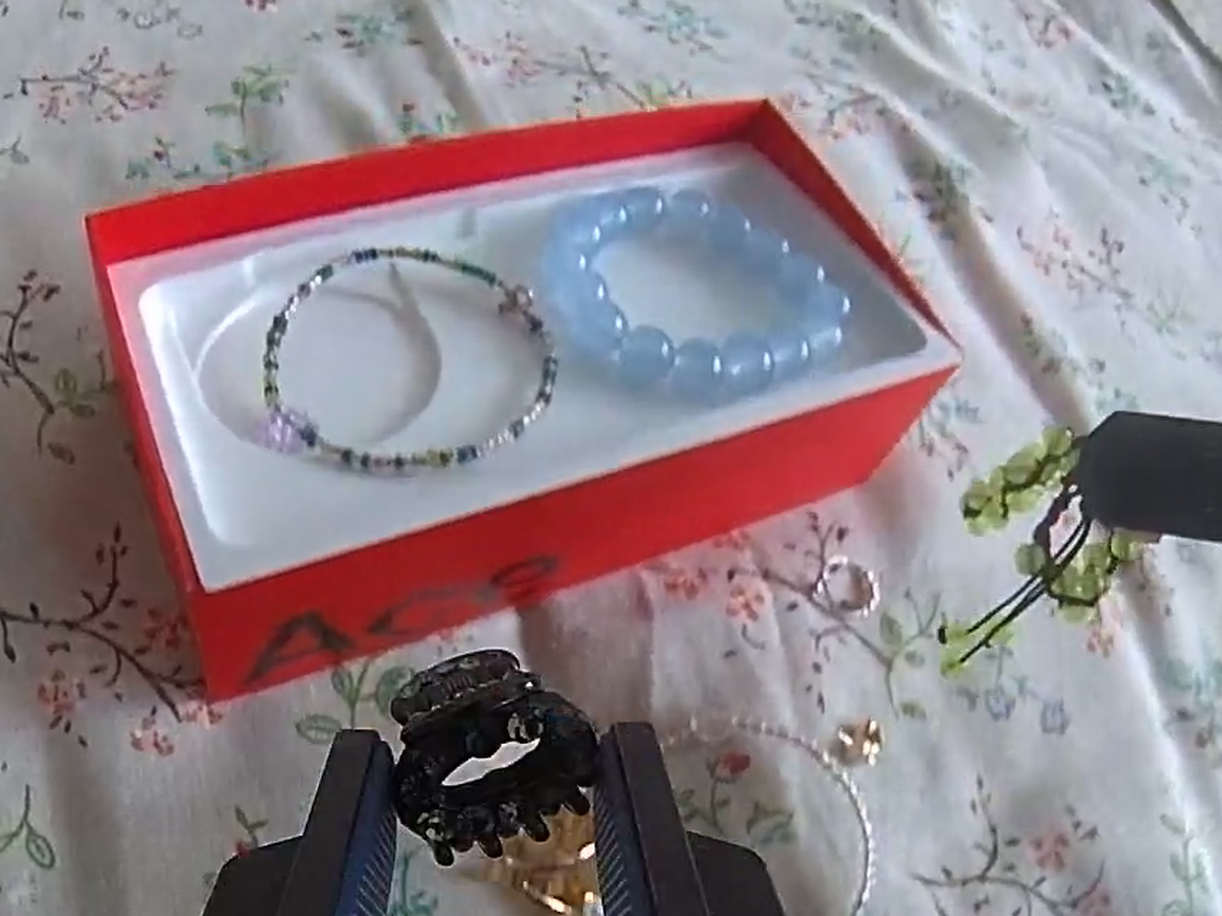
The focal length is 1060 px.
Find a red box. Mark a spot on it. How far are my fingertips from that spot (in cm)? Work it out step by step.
Where the fingertips would meet: pixel (504, 746), depth ~ 13.1 cm
Red box: pixel (378, 595), depth ~ 20.0 cm
Forward = object depth - fingertip depth = 20.0 - 13.1 = 6.9 cm
Right of the fingertips ~ -2.4 cm
Down from the fingertips ~ -1.1 cm
Total distance = sqrt(forward**2 + right**2 + down**2) = sqrt(6.9**2 + (-2.4)**2 + (-1.1)**2) = 7.4 cm
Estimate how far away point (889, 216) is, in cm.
34.0
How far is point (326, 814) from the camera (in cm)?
9.8
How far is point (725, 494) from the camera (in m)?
0.234
